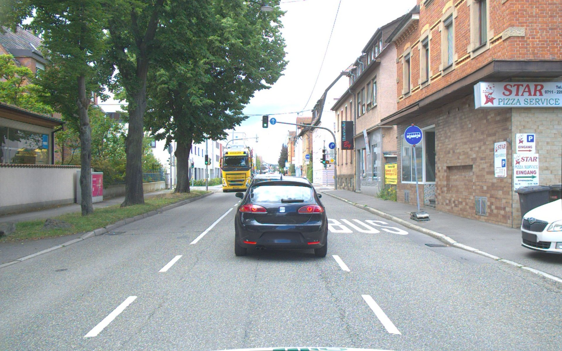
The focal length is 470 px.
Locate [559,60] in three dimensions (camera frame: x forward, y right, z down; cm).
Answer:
(1144, 662, -260)

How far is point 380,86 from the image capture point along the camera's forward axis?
26.9 metres

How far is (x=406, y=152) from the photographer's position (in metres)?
22.1

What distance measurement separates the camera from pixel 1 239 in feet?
36.5

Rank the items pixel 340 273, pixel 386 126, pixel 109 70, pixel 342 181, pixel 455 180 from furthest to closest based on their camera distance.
pixel 342 181 → pixel 386 126 → pixel 109 70 → pixel 455 180 → pixel 340 273

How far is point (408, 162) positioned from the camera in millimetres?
22125

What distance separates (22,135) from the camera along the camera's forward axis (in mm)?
25663

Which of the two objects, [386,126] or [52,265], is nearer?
[52,265]

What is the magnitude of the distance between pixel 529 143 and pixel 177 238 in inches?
364

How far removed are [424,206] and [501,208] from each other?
6.46 m

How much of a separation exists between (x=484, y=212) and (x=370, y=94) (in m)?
17.0

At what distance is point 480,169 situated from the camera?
14106 mm

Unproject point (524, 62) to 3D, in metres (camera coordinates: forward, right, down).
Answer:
(11.44, 5.79, -2.54)

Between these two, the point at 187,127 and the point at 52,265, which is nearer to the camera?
the point at 52,265

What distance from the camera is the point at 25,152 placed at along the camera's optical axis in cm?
2571

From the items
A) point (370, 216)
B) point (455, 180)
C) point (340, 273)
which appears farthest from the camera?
point (370, 216)

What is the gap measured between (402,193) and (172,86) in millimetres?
13349

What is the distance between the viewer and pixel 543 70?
11.5 metres

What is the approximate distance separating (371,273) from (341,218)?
9.21 meters

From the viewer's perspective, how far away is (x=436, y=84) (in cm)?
1786

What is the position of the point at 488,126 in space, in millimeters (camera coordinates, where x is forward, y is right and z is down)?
(13573, 5834, -1275)

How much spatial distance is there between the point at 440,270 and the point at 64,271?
6.26 metres

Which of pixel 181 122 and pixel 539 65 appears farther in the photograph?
pixel 181 122
